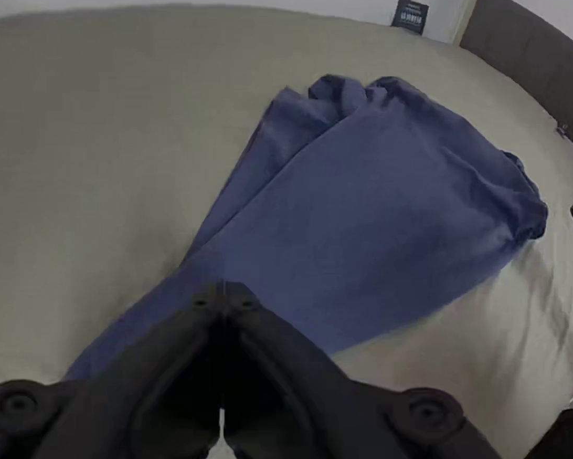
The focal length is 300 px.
The real-world distance between the spot at pixel (181, 1) and the spot at pixel (226, 234) is approximately 850 millimeters.
By my estimate, the spot at pixel (187, 121) is 340 millimeters from the camera.
The distance from the camera to the spot at pixel (425, 72) comes out to 655 millimeters.
The distance separating the spot at pixel (425, 72) and the spot at pixel (59, 219) is roughly 823 millimeters.
